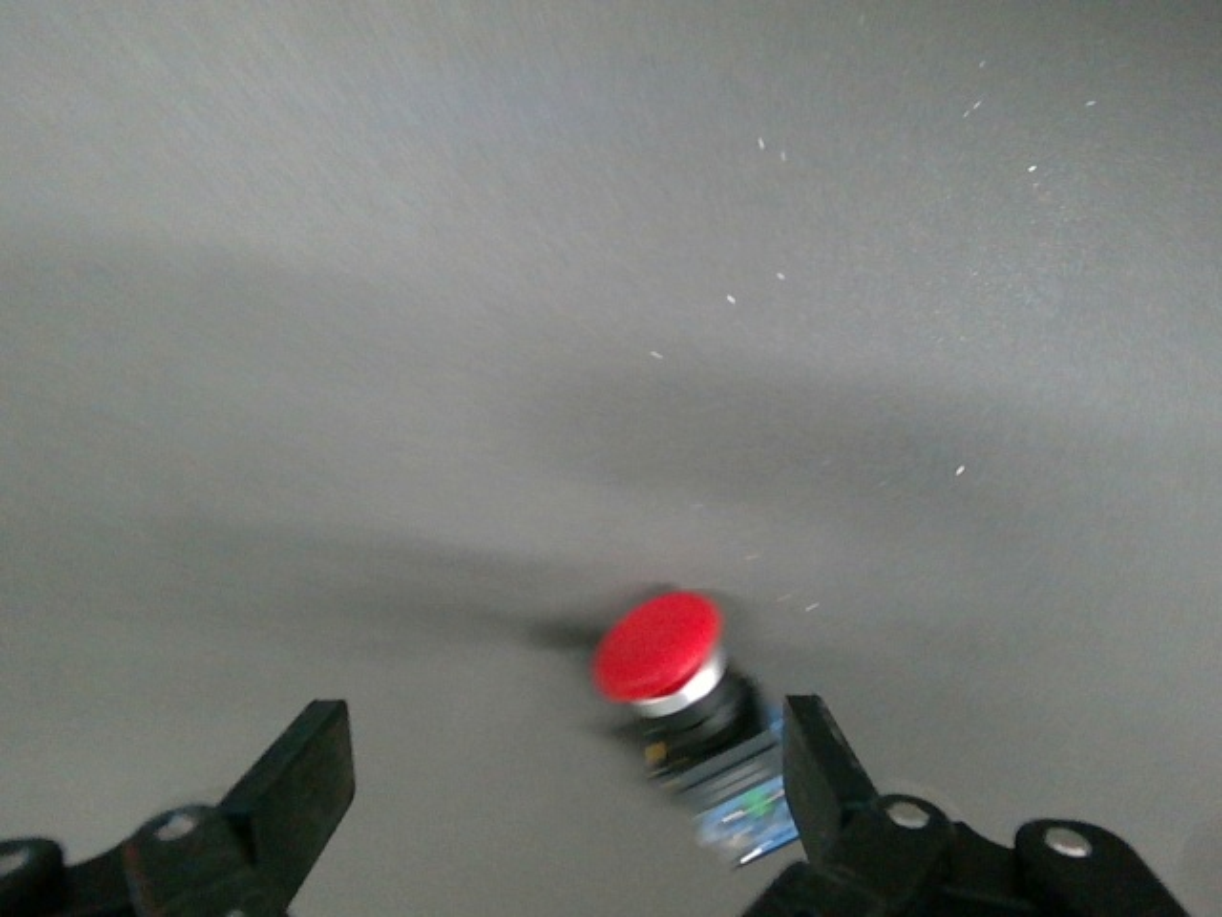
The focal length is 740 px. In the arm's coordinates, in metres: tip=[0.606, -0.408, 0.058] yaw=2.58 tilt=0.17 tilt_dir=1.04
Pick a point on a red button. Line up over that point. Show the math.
Red button: at (652, 654)
Where the gripper would land: (582, 610)
Offset right in the image ≈ 0.021 m
Offset up in the image ≈ -0.001 m
Image right, in the arm's axes = (cos(yaw), sin(yaw)) = (cos(2.58), sin(2.58)) = (-0.846, 0.533)
Image up, in the arm's axes = (-sin(yaw), cos(yaw)) = (-0.533, -0.846)
Move = offset right * image right + offset up * image up = 0.021 * (-0.846, 0.533) + (-0.001) * (-0.533, -0.846) = (-0.017, 0.012) m
New position = tip + move = (0.606, -0.408) + (-0.017, 0.012) = (0.589, -0.396) m
Length of the move = sqrt((-0.017)^2 + 0.012^2) = 0.021 m
Lined up before the move (within 0.02 m)? 0.021 >= 0.02, so no
